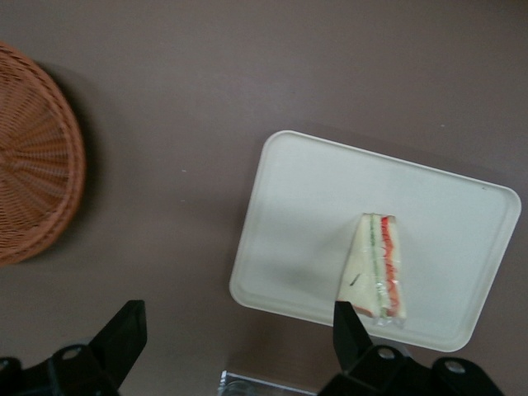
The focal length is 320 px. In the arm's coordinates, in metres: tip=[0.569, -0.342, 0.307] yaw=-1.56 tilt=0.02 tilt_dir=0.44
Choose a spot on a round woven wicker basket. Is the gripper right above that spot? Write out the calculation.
Round woven wicker basket: pixel (41, 140)
Going straight down, the gripper lands at: (258, 208)
Error right in the image: about -0.296 m
Error up in the image: about 0.100 m
Image right, in the arm's axes = (cos(yaw), sin(yaw)) = (cos(-1.56), sin(-1.56)) = (0.011, -1.000)
Image up, in the arm's axes = (-sin(yaw), cos(yaw)) = (1.000, 0.011)
Move = error right * image right + error up * image up = -0.296 * (0.011, -1.000) + 0.100 * (1.000, 0.011) = (0.097, 0.297) m
New position = tip + move = (0.569, -0.342) + (0.097, 0.297) = (0.666, -0.045) m
Distance to move = sqrt(0.097^2 + 0.297^2) = 0.312 m
Lined up (within 0.02 m)? 0.312 >= 0.02, so no
